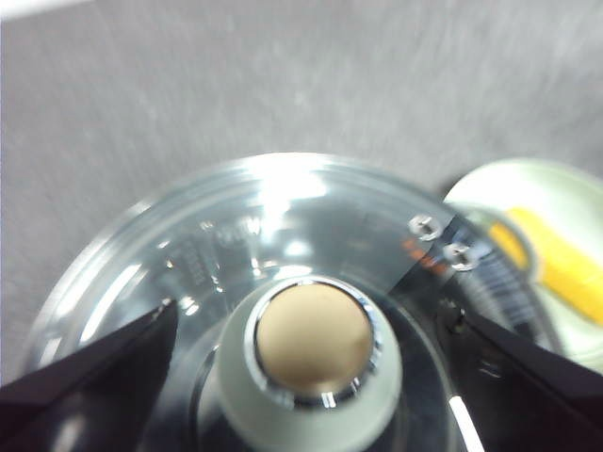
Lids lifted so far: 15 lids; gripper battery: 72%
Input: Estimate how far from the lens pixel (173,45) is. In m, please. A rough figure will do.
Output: around 0.51 m
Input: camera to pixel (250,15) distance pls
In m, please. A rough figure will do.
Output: around 0.55 m
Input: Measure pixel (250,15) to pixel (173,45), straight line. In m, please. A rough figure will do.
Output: around 0.11 m
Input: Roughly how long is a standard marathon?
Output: About 42 kilometres
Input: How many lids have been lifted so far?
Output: 15 lids
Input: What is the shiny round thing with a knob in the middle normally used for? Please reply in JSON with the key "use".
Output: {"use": "covering a pot or pan while cooking"}
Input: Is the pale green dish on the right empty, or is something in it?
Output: Something yellow is in it
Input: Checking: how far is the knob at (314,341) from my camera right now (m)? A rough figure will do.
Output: around 0.14 m
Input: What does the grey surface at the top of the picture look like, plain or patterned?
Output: Plain grey, faintly mottled
